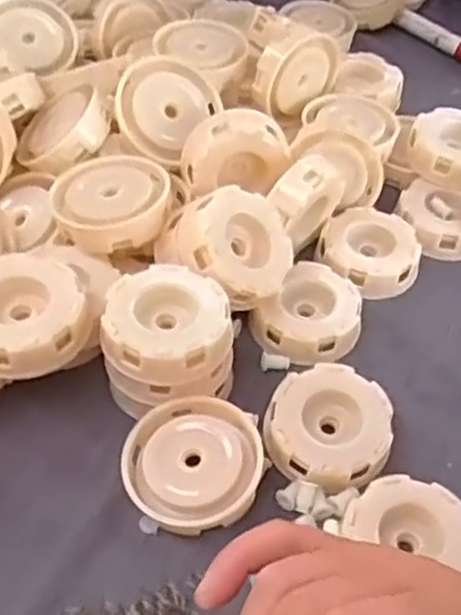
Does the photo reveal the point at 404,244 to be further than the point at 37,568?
Yes

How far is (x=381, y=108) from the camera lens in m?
0.55

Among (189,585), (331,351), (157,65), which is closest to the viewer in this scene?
(189,585)

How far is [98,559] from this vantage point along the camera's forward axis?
34.8 centimetres

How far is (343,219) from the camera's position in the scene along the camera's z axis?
0.49 m

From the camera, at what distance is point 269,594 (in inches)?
8.41

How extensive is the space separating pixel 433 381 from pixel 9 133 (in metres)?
0.30

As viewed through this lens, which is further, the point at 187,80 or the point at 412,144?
the point at 412,144

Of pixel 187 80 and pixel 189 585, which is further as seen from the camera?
pixel 187 80

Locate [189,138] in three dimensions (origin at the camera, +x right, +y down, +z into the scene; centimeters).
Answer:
(-2.4, -10.0, 46.1)

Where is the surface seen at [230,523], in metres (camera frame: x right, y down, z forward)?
(0.000, 0.105, 0.355)

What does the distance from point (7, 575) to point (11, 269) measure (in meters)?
0.15

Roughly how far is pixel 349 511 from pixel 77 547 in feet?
0.43

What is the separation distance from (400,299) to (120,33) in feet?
0.98

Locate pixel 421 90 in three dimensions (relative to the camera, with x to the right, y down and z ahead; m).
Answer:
(0.164, -0.184, 0.652)

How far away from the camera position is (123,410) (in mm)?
407

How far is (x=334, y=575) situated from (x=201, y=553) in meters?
0.15

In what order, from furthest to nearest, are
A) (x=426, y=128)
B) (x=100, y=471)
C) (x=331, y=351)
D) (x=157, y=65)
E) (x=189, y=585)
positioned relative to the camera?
(x=426, y=128), (x=157, y=65), (x=331, y=351), (x=100, y=471), (x=189, y=585)

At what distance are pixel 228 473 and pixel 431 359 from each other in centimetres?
15.6

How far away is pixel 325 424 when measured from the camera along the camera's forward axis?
1.301 feet

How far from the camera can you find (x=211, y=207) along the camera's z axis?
0.41 meters

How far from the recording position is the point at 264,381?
424 mm

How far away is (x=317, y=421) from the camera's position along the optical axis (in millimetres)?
388
